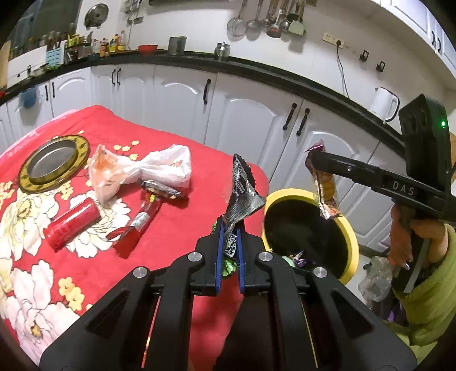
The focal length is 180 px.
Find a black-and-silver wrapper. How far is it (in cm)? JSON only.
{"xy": [242, 194], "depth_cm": 10.8}
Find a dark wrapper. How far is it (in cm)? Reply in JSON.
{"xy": [160, 188], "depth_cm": 23.5}
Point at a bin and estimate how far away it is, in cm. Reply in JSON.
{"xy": [352, 237], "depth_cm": 34.0}
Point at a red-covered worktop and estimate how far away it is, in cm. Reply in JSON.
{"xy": [171, 234], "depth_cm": 21.0}
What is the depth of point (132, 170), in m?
0.232
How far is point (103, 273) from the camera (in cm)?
14.1
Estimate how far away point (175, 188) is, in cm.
25.7
